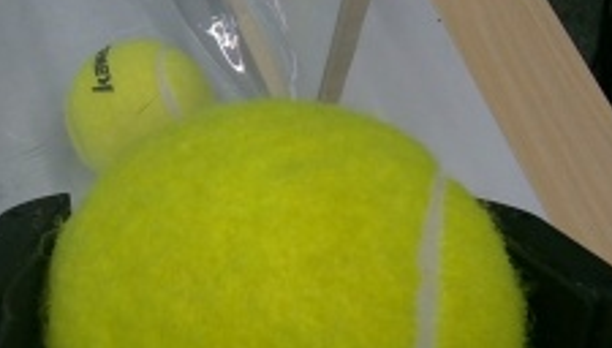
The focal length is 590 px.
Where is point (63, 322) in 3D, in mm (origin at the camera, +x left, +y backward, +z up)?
(30, -68, -18)

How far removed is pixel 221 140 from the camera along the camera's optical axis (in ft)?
0.247

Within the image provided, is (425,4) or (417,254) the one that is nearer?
(417,254)

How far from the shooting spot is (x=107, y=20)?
12.32 inches

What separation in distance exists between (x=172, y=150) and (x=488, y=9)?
1.234 feet

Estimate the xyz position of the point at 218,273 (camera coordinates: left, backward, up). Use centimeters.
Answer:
(0.9, -6.2, -1.1)

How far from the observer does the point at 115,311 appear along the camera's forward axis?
0.064 meters

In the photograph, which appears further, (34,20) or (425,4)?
(425,4)

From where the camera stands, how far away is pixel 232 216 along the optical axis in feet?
0.215

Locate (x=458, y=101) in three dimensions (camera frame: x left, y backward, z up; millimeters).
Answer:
(-84, -355, 40)

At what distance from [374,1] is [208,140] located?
311mm

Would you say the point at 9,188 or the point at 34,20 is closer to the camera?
the point at 9,188

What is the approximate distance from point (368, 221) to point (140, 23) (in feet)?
0.926

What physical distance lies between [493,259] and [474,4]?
1.202ft

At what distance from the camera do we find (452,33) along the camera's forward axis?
15.56 inches

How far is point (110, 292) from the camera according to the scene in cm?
6.5

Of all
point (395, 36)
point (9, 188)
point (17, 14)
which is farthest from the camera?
point (395, 36)

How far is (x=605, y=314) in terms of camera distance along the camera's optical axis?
2.89 inches

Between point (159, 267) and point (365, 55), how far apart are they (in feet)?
0.987

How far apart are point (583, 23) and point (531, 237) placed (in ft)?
4.459

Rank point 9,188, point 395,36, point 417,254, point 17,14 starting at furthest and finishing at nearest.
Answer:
point 395,36 > point 17,14 > point 9,188 > point 417,254

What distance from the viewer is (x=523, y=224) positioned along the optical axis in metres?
0.095

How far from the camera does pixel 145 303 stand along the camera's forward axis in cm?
6.2
